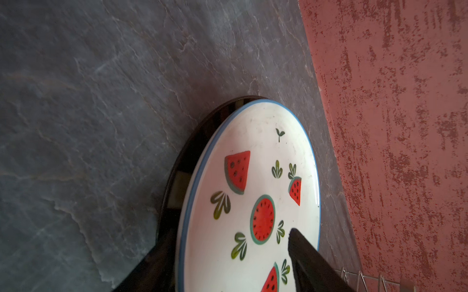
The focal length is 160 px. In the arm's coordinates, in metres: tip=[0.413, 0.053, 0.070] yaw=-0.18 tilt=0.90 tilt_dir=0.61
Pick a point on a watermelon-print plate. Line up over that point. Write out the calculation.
Watermelon-print plate: pixel (252, 196)
Going straight down, the gripper lands at: (210, 230)
Gap right in the picture ≈ 0.050 m
Gap up in the picture ≈ 0.014 m
Picture right, in the arm's axes = (cos(yaw), sin(yaw)) = (cos(-0.18), sin(-0.18)) = (0.984, -0.179)
Picture up, in the arm's axes = (-sin(yaw), cos(yaw)) = (0.179, 0.984)
Move = gap right × picture right + gap up × picture up = 0.050 × (0.984, -0.179) + 0.014 × (0.179, 0.984) = (0.052, 0.005) m
New position = tip + move = (0.413, 0.053) + (0.052, 0.005) = (0.465, 0.058) m
Distance to move = √(0.052² + 0.005²) = 0.052 m
Lined up already (within 0.02 m)? 0.052 ≥ 0.02, so no
